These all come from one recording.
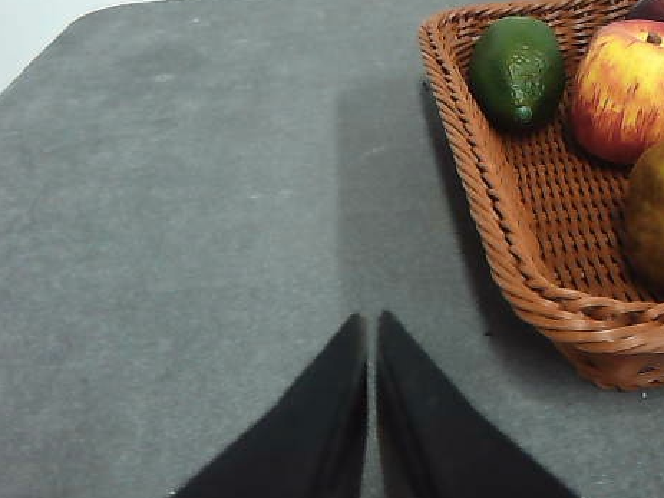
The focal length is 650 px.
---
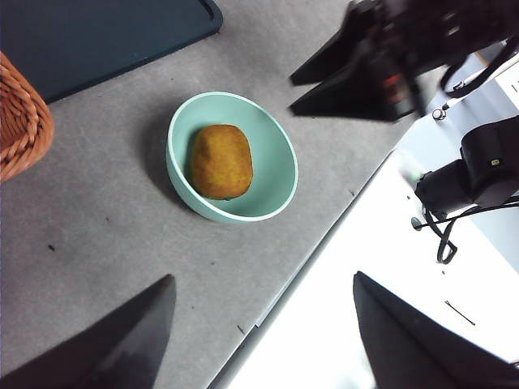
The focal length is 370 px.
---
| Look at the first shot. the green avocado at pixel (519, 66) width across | 5.4 cm. |
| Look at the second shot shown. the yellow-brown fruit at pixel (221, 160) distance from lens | 31.2 cm. |
